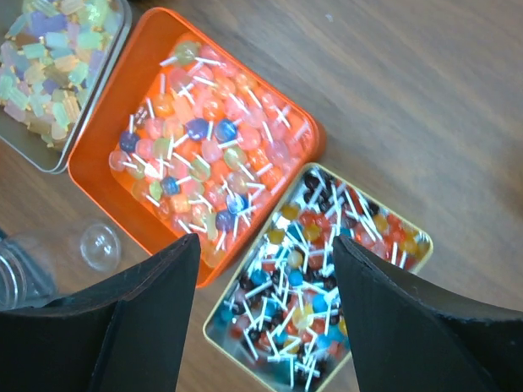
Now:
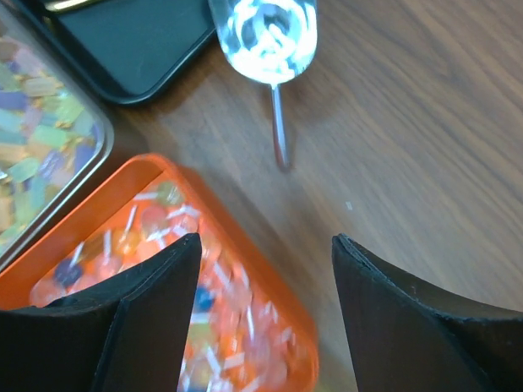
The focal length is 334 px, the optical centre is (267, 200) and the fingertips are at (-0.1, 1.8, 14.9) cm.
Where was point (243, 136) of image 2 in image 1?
out of view
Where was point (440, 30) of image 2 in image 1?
out of view
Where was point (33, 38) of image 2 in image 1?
out of view
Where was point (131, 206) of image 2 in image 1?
[160, 76]
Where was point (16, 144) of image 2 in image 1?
[68, 56]
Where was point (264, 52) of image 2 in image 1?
out of view
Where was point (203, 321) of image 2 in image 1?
[233, 147]
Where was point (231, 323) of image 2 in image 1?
[255, 141]
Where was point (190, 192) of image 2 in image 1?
[203, 40]
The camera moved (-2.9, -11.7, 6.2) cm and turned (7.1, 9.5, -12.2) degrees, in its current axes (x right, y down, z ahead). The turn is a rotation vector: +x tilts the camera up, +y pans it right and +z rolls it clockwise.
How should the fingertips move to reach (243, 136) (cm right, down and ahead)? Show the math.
Match in image 1: out of view, so can't triangulate
Depth ~ 26.6 cm
Right of the camera = (x - centre x) * depth / focal length = (243 - 267) * 26.6 / 334 = -1.9 cm
Down from the camera = (y - centre y) * depth / focal length = (136 - 200) * 26.6 / 334 = -5.1 cm
Offset = (right, down, depth) - fingertips = (-1.9, -5.1, 26.6) - (-0.1, 1.8, 14.9) = (-1.8, -6.9, 11.7) cm
Would the fingertips close on that exact spot? no
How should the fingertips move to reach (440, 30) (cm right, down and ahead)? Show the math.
Match in image 1: out of view, so can't triangulate
Depth ~ 25.0 cm
Right of the camera ~ 13.2 cm
Down from the camera ~ -12.9 cm
Offset = (right, down, depth) - fingertips = (13.2, -12.9, 25.0) - (-0.1, 1.8, 14.9) = (13.3, -14.7, 10.1) cm
Would the fingertips close on that exact spot? no
